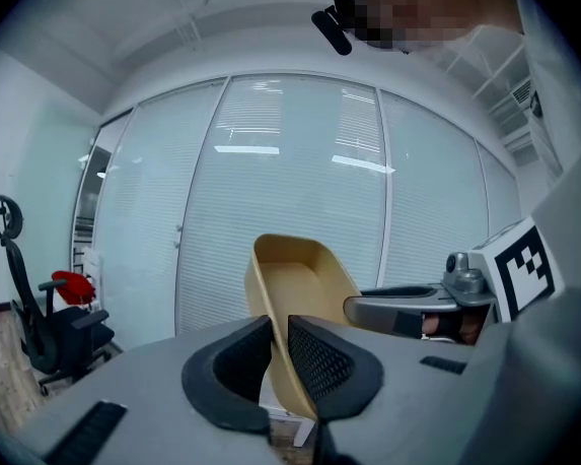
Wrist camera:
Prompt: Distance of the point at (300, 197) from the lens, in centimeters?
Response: 73.5cm

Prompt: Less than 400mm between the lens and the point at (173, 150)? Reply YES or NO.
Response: NO

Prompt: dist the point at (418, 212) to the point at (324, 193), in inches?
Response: 21.7in

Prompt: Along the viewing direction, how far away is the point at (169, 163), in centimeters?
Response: 75.8cm

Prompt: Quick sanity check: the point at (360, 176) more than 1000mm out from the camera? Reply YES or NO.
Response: NO

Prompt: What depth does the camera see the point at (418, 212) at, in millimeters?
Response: 732mm

